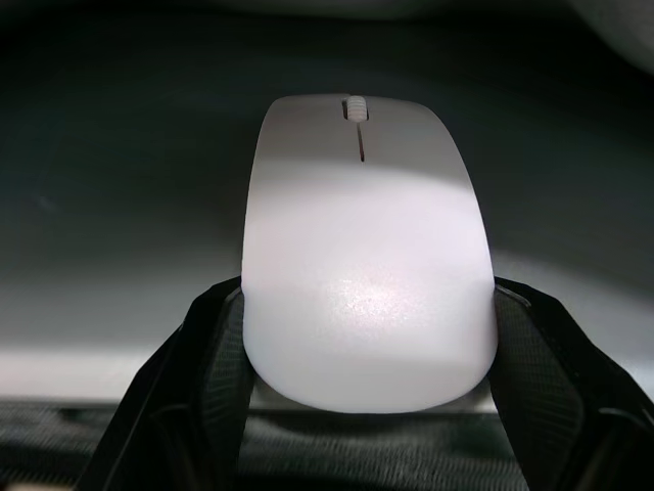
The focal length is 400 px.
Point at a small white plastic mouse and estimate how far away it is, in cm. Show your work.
Pixel: (369, 283)
Edge pixels: (243, 256), (488, 250)
Apparent size = sqrt((488 - 243)^2 + (256 - 250)^2) = 245 px
Physical size ≈ 5.3 cm
Distance = focal length * physical size / apparent size = 400 * 5.3 / 245 = 8.7 cm
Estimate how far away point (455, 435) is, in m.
0.093
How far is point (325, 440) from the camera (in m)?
0.092
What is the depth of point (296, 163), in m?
0.099
